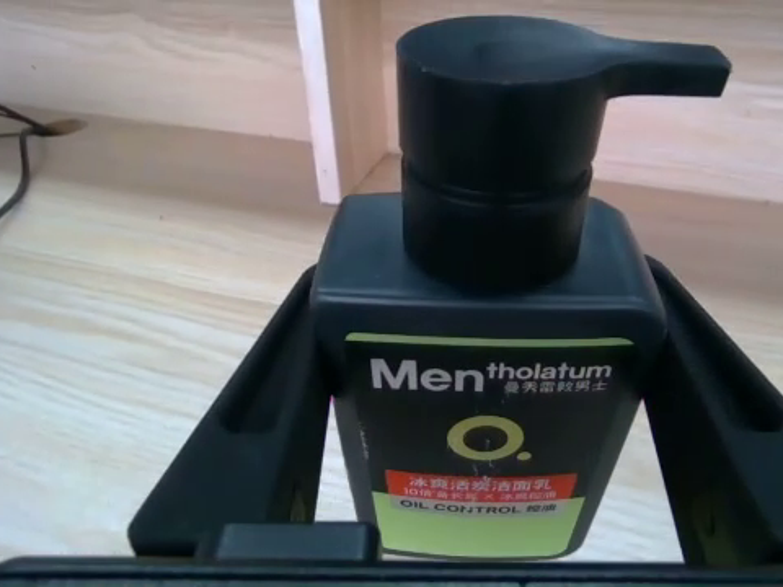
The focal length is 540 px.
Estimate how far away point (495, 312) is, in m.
0.087
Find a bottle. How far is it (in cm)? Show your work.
Pixel: (488, 312)
Edge pixels: (325, 244), (664, 327)
Size in pixels = sqrt((664 - 325)^2 + (327 - 244)^2) = 349 px
True size ≈ 6.1 cm
Distance = focal length * true size / size in pixels = 540 * 6.1 / 349 = 9.4 cm
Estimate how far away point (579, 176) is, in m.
0.083
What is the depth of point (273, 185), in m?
0.417
